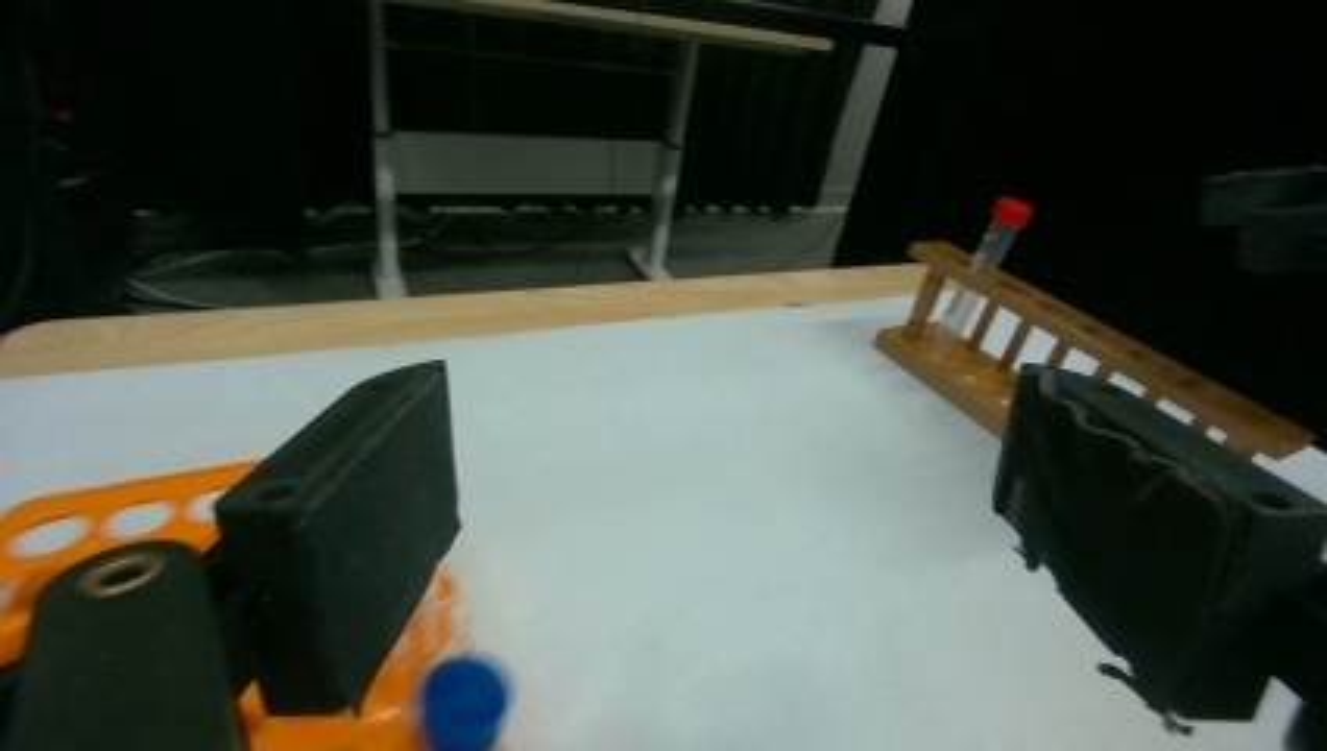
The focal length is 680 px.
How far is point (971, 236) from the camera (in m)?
1.302
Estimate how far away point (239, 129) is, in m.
1.456
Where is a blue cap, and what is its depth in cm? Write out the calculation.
Pixel: (461, 683)
Edge pixels: (424, 704), (505, 704)
Size in pixels = 505 - 424 = 81 px
Real size ≈ 2.2 cm
Distance from the camera = focal length × real size / size in pixels = 680 × 2.2 / 81 = 18.5 cm
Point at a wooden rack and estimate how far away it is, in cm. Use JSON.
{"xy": [965, 370], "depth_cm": 48.2}
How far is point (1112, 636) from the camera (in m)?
0.076
